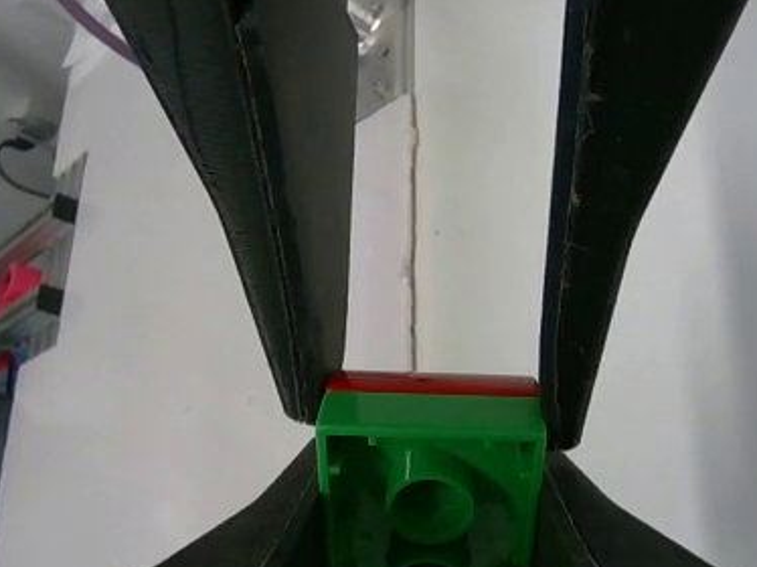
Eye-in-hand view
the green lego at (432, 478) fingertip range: 3.6 cm
